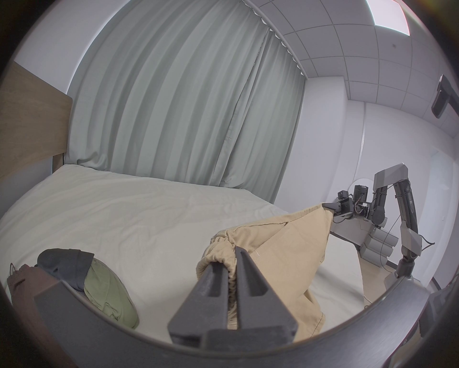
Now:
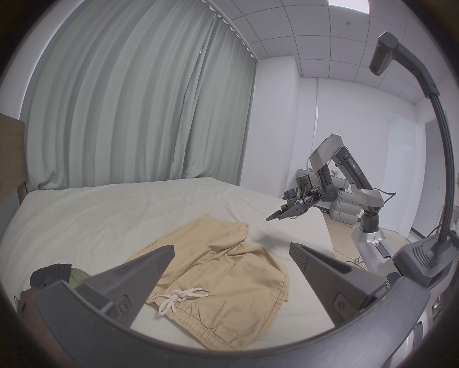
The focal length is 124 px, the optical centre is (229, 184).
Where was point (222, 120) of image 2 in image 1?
[268, 135]
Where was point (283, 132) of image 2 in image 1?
[327, 155]
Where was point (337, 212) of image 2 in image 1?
[368, 250]
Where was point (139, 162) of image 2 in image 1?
[182, 163]
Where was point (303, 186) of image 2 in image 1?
moved
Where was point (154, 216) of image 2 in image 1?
[192, 221]
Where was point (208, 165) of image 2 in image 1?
[247, 178]
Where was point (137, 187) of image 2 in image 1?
[176, 186]
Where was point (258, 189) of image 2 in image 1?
[291, 211]
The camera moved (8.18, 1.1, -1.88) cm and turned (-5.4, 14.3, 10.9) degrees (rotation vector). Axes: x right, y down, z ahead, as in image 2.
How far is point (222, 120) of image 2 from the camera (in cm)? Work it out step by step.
Same point in image 1: (268, 135)
Lens distortion: small
With the camera's turn undone = (268, 135) rotated by (5.4, -14.3, -10.9) degrees = (226, 119)
Disparity in x = 226 - 222 = 4 px, too small to triangulate
Estimated depth ~ 168.9 cm
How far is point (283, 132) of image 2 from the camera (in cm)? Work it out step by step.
Same point in image 1: (327, 155)
Lens distortion: too large to triangulate
Estimated depth ~ 200.1 cm
